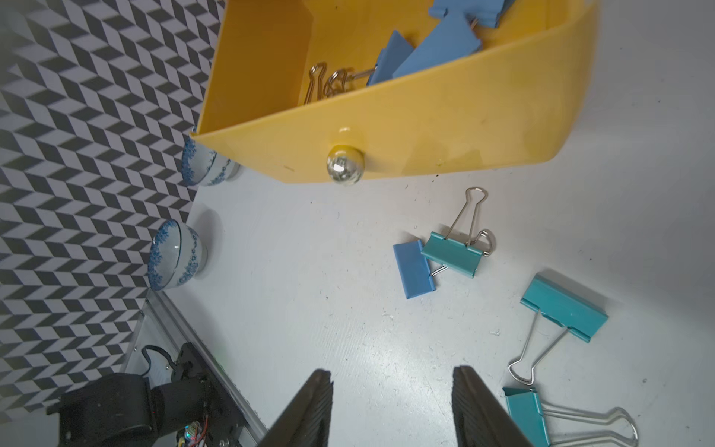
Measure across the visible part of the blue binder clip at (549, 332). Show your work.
Physical span ~ 7.6 cm
Edge pixels: (520, 382), (573, 293)
Span in the image = sqrt((573 - 520)**2 + (382 - 293)**2) = 104 px
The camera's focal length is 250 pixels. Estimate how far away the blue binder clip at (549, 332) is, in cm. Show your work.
Depth = focal length * physical span / span in the image = 250 * 7.6 / 104 = 18.3 cm
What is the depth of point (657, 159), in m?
0.18
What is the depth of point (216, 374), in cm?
37.3
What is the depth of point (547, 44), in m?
0.07
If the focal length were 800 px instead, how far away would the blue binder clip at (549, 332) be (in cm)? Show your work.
Depth = focal length * physical span / span in the image = 800 * 7.6 / 104 = 58.5 cm
